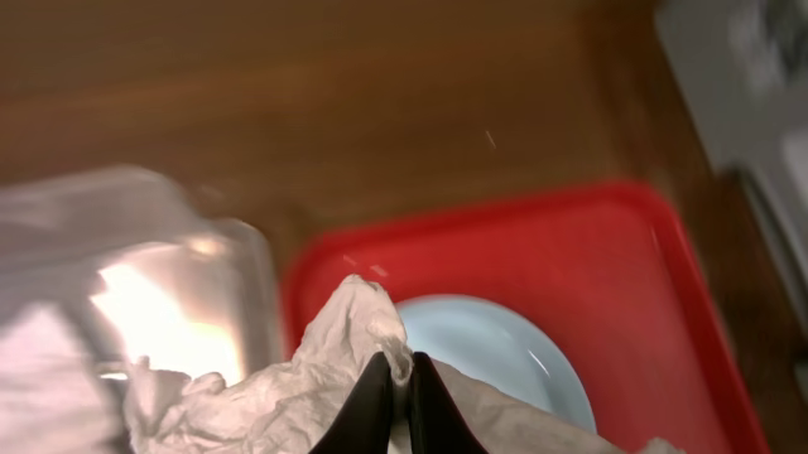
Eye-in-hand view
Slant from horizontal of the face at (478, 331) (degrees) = 17
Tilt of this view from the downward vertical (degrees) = 13
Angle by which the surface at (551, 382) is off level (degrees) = 40
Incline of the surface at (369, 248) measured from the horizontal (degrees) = 4
